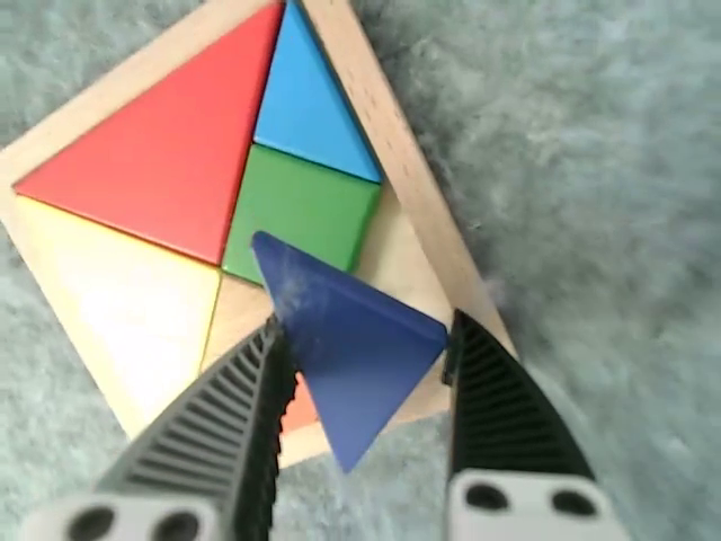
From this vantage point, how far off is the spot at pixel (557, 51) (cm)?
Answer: 11.9 centimeters.
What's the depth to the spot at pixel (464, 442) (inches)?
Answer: 3.4 inches.
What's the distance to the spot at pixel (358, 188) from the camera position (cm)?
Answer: 12.8 centimeters.
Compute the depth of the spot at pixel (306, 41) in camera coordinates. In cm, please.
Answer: 12.3 centimeters.
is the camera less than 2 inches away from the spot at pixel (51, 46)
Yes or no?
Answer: No.
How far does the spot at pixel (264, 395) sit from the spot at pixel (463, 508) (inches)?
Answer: 1.7 inches.
